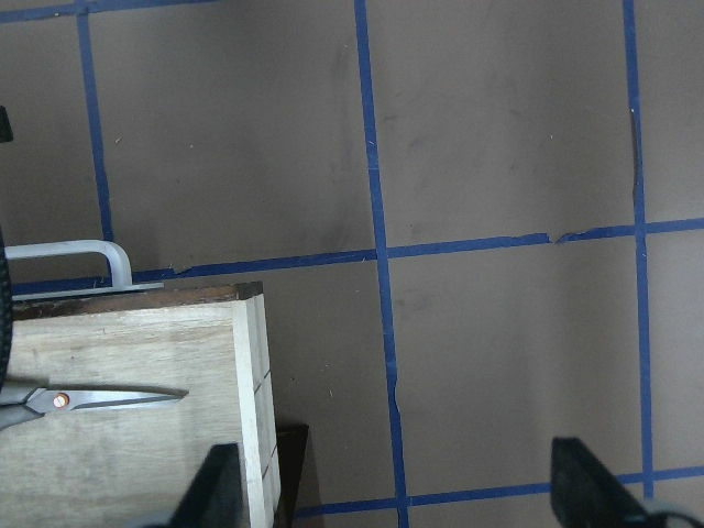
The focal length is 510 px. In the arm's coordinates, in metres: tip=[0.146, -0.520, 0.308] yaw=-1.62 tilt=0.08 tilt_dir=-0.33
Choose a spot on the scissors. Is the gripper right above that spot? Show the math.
Scissors: at (25, 402)
Where the gripper would land: (363, 317)
Error right in the image ≈ -0.233 m
Error up in the image ≈ -0.033 m
Image right, in the arm's axes = (cos(yaw), sin(yaw)) = (cos(-1.62), sin(-1.62)) = (-0.049, -0.999)
Image up, in the arm's axes = (-sin(yaw), cos(yaw)) = (0.999, -0.049)
Move = error right × image right + error up × image up = -0.233 × (-0.049, -0.999) + (-0.033) × (0.999, -0.049) = (-0.022, 0.234) m
Target = tip + move = (0.146, -0.520) + (-0.022, 0.234) = (0.124, -0.286) m
Length of the move = √((-0.022)² + 0.234²) = 0.235 m
Lined up (within 0.02 m)? 0.235 ≥ 0.02, so no
